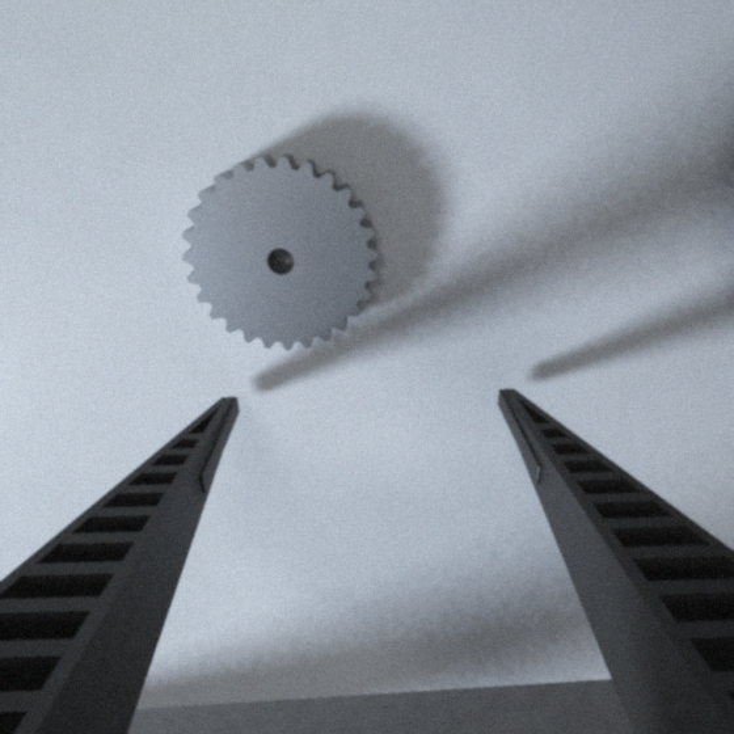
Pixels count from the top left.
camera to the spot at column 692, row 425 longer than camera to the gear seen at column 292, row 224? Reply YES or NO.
YES.

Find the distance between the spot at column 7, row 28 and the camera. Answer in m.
0.124 metres.

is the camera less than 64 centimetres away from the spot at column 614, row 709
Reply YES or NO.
NO.

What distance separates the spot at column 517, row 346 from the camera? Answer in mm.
164 millimetres.

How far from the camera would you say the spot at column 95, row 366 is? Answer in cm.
16.4 centimetres.

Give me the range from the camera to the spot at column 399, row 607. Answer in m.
0.218 metres.

